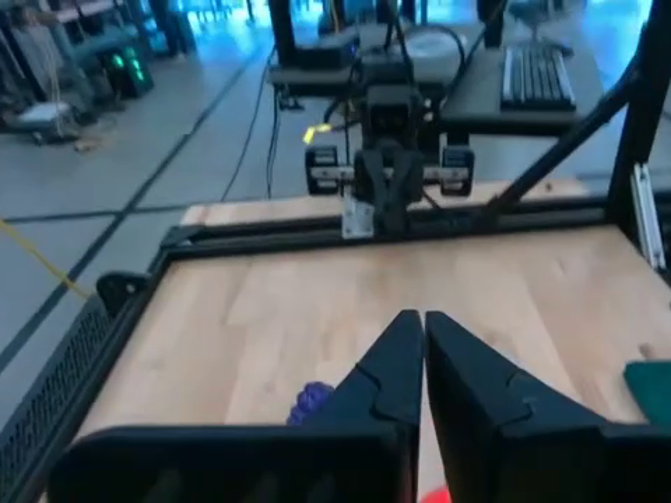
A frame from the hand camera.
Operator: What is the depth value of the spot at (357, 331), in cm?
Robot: 57.6 centimeters
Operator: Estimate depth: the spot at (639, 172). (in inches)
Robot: 24.6 inches
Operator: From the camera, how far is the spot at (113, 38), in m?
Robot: 4.660 meters
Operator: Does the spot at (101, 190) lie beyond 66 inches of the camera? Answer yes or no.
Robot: yes
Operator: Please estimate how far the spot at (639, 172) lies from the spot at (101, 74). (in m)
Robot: 5.189 meters
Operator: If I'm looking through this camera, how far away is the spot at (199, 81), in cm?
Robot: 509.0 centimeters
